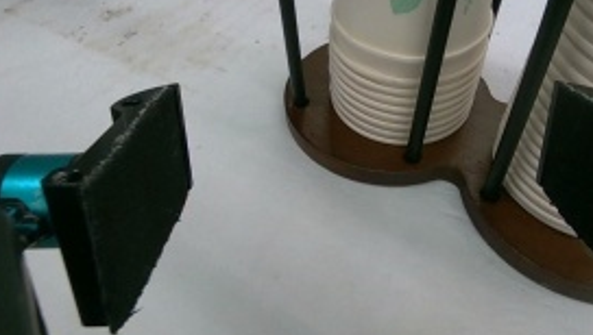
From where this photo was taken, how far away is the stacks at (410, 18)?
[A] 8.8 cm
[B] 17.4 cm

B

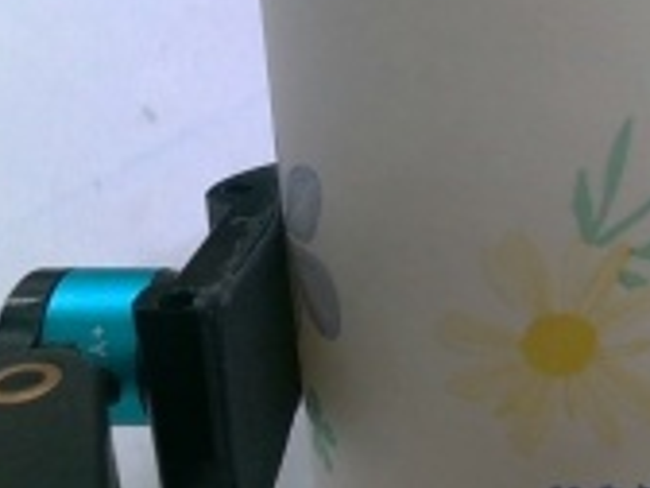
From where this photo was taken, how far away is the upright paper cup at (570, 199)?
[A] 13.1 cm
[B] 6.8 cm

B

